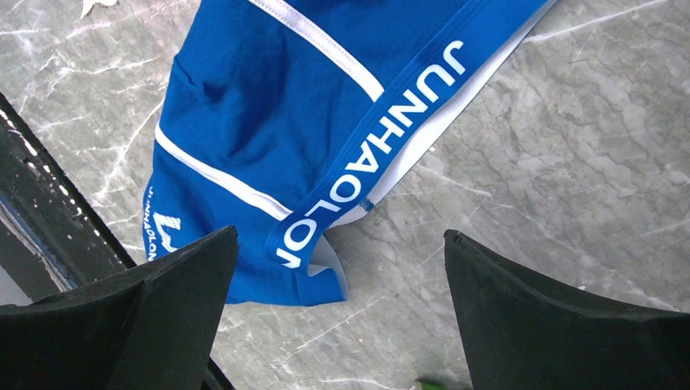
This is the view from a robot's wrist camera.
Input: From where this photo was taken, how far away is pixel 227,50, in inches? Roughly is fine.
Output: 7 in
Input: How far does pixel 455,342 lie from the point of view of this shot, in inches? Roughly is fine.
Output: 10 in
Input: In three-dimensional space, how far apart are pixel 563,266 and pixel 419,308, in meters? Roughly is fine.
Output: 0.10 m
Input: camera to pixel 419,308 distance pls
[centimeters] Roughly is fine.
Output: 25 cm
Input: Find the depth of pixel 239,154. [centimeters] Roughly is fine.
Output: 22 cm
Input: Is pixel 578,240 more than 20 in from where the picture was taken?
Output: nope
